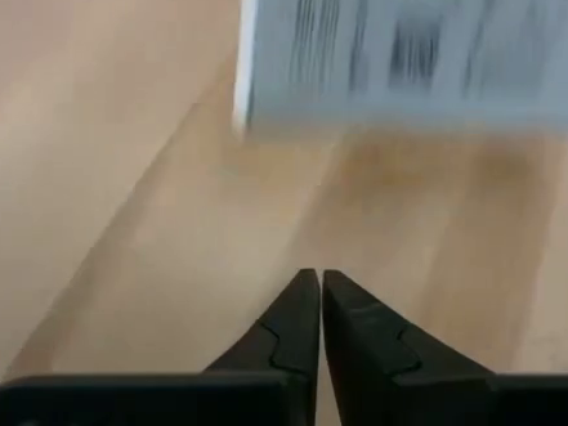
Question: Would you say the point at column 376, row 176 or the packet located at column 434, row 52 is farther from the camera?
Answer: The point at column 376, row 176

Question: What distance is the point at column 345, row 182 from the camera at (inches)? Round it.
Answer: 5 in

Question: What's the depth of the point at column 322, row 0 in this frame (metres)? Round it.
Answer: 0.09 m

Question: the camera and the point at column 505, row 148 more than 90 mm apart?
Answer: Yes

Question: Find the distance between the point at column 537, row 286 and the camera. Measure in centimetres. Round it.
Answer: 14 cm

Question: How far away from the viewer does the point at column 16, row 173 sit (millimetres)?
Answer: 112 mm

